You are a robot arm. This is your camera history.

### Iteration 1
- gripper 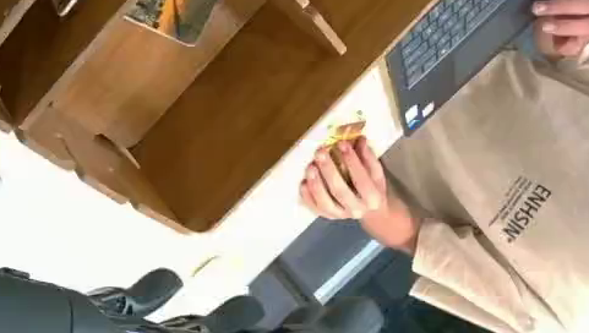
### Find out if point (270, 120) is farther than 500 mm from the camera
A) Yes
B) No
B)

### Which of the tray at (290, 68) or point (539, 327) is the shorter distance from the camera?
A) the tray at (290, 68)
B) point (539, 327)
A)

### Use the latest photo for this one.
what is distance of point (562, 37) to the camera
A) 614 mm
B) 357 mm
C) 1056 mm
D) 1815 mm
A)

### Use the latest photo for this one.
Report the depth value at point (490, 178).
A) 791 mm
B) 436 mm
A)


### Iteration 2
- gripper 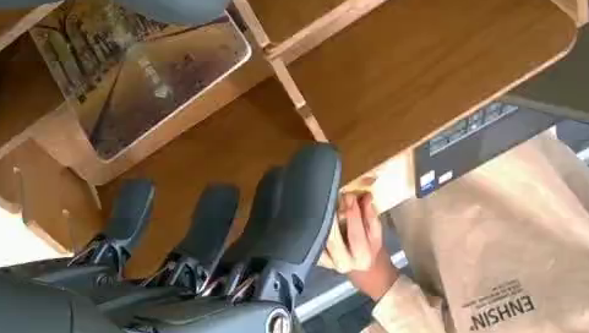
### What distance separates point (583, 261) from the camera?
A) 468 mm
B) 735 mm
B)

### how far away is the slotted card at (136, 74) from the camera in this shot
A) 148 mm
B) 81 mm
A)

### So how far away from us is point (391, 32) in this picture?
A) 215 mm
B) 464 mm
A)

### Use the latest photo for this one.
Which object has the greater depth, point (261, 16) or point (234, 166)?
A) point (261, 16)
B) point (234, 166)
B)

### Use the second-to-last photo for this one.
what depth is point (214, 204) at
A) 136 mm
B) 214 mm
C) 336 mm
B)

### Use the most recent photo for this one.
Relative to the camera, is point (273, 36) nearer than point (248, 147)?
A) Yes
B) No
A)

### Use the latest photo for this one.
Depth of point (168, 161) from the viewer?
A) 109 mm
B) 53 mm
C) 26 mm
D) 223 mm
D)

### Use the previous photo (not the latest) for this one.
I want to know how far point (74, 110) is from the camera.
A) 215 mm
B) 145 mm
A)

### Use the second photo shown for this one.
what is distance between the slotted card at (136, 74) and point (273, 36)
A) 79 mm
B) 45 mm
B)

